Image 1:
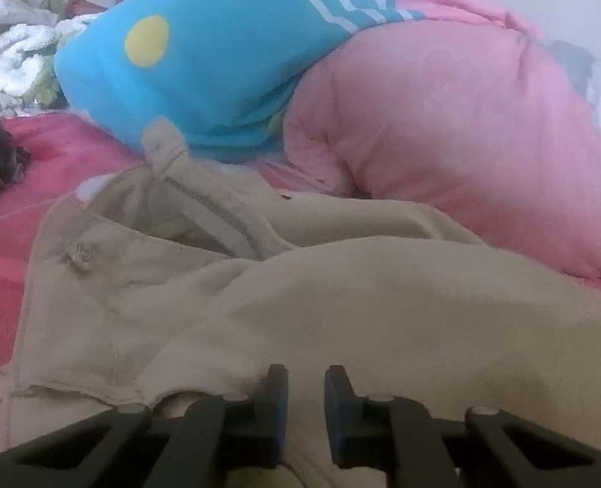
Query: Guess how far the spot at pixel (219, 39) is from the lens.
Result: Approx. 423 mm.
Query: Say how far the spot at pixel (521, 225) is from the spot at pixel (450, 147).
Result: Approx. 100 mm.
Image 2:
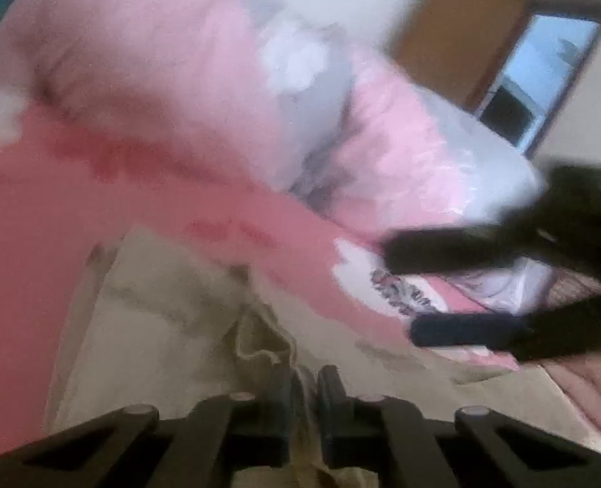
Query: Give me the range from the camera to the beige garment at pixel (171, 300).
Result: Approx. 245 mm.
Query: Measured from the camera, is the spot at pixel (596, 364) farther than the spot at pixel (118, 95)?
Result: Yes.
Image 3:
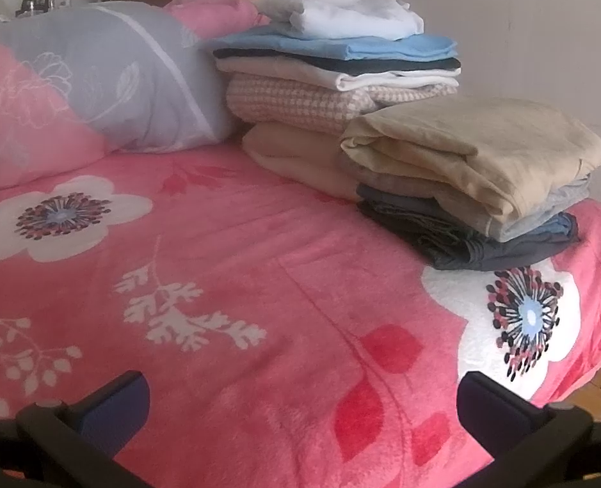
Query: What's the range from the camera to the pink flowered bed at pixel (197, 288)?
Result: Approx. 422 mm.
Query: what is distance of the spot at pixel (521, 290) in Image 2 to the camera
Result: Approx. 767 mm.
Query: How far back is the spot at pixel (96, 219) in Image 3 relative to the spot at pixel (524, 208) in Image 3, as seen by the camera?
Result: Approx. 188 mm.
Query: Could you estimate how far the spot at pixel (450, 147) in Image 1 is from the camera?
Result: Approx. 405 mm.
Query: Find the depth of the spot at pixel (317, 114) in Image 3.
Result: Approx. 549 mm.
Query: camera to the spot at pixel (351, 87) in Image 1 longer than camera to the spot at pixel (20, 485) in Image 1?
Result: Yes.
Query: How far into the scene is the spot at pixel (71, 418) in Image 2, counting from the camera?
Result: Approx. 144 mm.
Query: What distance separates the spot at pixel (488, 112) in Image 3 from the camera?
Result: Approx. 510 mm.
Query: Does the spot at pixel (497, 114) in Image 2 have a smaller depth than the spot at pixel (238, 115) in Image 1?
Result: No.
